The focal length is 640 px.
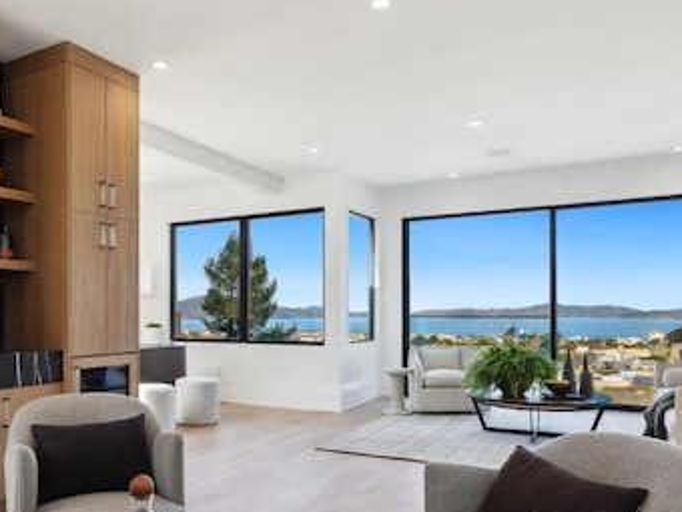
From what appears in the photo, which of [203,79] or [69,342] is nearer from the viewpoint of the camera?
[69,342]

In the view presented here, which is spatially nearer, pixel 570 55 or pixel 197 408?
pixel 570 55

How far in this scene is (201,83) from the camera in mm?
4876

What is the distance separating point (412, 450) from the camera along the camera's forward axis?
17.7 feet

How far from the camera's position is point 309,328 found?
809 centimetres

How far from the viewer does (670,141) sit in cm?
726

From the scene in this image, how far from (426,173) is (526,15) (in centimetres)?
434

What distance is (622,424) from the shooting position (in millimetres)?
7109

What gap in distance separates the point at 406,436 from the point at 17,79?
4.41 meters

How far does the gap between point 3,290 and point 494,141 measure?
4.94 m

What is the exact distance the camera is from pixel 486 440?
231 inches

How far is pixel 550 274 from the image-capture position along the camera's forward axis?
8452 mm

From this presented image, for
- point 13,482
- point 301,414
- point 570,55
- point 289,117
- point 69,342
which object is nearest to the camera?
point 13,482

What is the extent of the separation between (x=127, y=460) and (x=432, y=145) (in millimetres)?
5191

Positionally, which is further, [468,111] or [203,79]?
[468,111]

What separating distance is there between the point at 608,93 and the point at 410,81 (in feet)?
5.36

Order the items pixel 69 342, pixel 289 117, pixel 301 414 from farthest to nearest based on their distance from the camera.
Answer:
pixel 301 414
pixel 289 117
pixel 69 342

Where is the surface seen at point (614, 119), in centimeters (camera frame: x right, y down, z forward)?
(237, -118, 630)

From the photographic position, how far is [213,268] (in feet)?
28.1

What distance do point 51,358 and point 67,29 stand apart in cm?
203

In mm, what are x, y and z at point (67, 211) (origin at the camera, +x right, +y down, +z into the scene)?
(-1734, -283, 3861)

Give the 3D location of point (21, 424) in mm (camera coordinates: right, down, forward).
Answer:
(-1372, 721, 2519)

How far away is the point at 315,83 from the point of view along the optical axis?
502 cm
